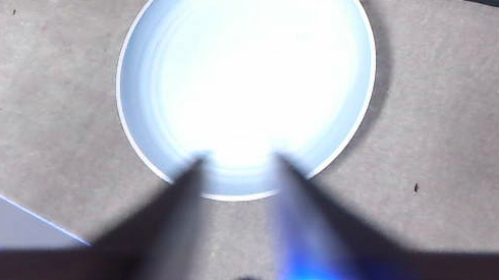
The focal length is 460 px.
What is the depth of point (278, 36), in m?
0.368
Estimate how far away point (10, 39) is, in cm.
43.9
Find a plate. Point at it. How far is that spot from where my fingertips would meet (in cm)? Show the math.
Where the fingertips would meet: at (245, 183), depth: about 12.3 cm
Plate: at (247, 63), depth: about 36.6 cm
Forward = object depth - fingertip depth = 36.6 - 12.3 = 24.3 cm
Right of the fingertips: about 0.4 cm
Down from the fingertips: about -3.7 cm
Total distance = sqrt(forward^2 + right^2 + down^2) = sqrt(24.3^2 + 0.4^2 + (-3.7)^2) = 24.6 cm
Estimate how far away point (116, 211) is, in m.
0.355
